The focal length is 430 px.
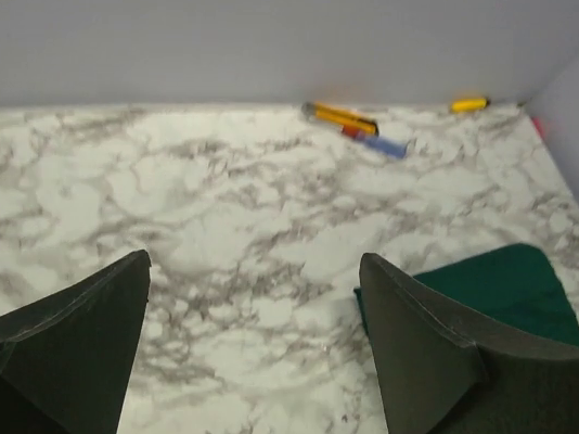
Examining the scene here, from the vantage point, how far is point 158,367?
1.680 ft

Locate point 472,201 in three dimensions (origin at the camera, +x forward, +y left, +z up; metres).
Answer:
(0.774, -0.328, 0.029)

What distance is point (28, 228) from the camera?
0.538 m

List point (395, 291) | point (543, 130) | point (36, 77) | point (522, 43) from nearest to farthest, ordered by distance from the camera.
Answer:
point (395, 291) < point (36, 77) < point (522, 43) < point (543, 130)

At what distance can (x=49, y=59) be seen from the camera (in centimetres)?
55.1

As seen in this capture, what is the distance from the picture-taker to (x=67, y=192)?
1.884ft

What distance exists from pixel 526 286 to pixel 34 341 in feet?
2.185

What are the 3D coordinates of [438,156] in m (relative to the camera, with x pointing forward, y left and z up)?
(0.800, -0.278, 0.113)

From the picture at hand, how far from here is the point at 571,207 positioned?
840 millimetres

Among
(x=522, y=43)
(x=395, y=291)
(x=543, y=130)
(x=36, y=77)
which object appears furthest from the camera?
(x=543, y=130)

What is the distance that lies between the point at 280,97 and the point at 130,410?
1.735 ft

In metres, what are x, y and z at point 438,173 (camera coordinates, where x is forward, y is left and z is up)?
(0.781, -0.271, 0.080)

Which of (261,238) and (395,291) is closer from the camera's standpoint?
(395,291)

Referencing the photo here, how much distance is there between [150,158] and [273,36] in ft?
0.843

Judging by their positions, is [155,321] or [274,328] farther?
[274,328]

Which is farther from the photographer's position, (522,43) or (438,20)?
(522,43)

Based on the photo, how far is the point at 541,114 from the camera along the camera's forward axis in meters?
0.933

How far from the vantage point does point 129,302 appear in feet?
0.419

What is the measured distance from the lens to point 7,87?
57.5 cm

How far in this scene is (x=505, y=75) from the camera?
0.842m

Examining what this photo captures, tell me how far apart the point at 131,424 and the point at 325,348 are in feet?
0.843

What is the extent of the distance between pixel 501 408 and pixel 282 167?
2.104 feet

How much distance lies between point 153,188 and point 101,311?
53.2 centimetres
